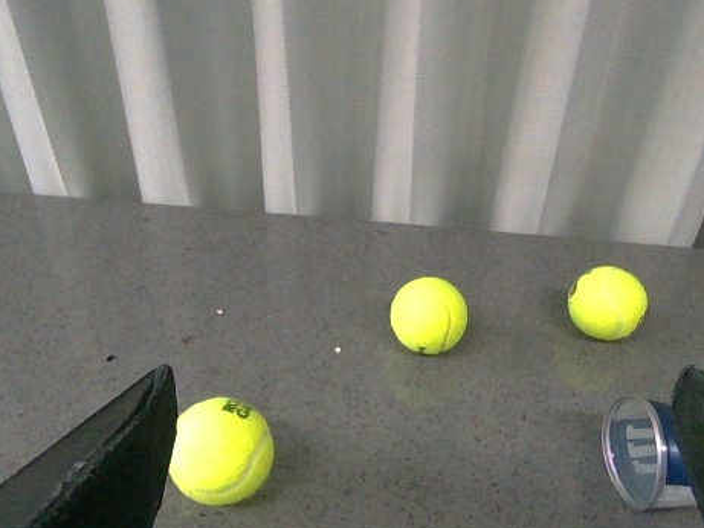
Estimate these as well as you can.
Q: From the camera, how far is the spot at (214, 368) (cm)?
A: 50.6cm
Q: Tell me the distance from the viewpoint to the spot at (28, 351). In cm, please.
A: 51.4cm
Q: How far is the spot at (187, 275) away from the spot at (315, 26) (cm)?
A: 29.1cm
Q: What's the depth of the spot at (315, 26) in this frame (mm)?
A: 638mm
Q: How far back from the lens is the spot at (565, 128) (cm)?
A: 66.4cm
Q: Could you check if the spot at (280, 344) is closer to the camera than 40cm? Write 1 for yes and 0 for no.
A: 0
